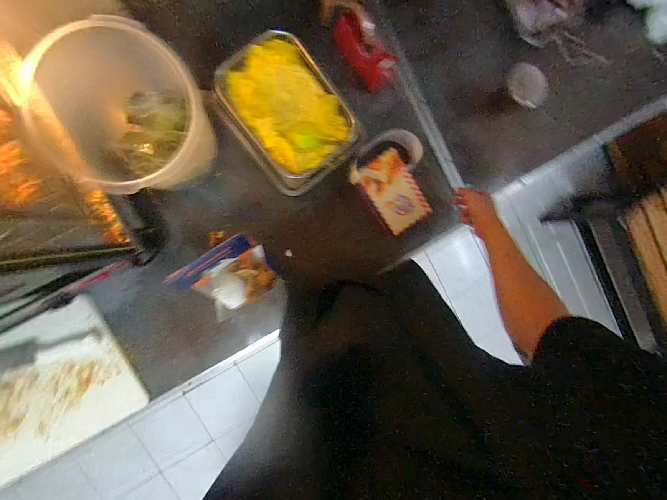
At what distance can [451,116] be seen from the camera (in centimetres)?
71.8

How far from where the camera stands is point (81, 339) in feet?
2.116

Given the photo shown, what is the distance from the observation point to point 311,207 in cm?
69.2

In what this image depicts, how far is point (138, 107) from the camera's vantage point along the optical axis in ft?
1.951

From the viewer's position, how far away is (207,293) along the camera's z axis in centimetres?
64.9

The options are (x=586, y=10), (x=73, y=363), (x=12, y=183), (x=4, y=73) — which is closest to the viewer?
(x=12, y=183)

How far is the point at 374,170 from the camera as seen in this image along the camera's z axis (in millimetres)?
658

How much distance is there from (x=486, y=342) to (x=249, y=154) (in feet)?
2.065

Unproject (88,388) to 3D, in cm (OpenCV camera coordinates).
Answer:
(-57.7, 32.7, 66.0)

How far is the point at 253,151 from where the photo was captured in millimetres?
663

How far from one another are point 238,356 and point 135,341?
0.240m

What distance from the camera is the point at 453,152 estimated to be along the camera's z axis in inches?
29.08

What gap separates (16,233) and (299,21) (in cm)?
68.7

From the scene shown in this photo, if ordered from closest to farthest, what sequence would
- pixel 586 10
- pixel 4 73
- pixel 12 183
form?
pixel 12 183 → pixel 4 73 → pixel 586 10

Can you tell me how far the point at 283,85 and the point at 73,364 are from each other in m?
0.801

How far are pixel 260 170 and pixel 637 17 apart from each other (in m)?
1.196

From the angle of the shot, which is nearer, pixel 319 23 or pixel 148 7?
pixel 148 7

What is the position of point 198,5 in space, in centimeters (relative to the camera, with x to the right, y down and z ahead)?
(-27.5, -50.0, 57.2)

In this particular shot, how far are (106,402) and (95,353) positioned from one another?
0.124 metres

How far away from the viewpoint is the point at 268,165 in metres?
0.672

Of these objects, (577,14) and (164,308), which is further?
(577,14)

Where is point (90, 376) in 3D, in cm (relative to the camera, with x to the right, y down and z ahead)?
(-57.1, 29.8, 65.8)
